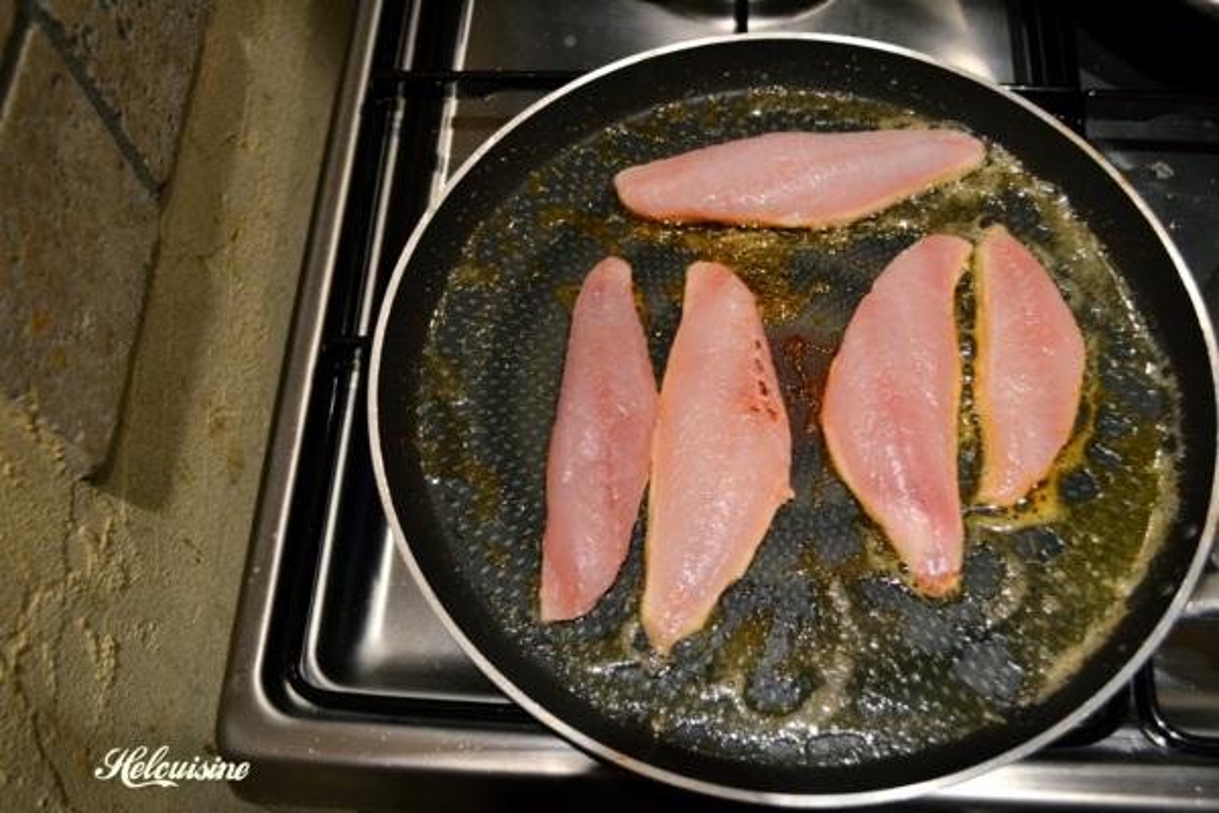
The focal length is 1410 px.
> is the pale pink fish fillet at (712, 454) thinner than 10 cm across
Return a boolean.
True
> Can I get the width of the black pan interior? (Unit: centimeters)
Approximately 28.8 cm.
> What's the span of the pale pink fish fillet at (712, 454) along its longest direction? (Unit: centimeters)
Approximately 12.2 cm.
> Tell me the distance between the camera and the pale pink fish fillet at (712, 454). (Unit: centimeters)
Approximately 47.3 cm.
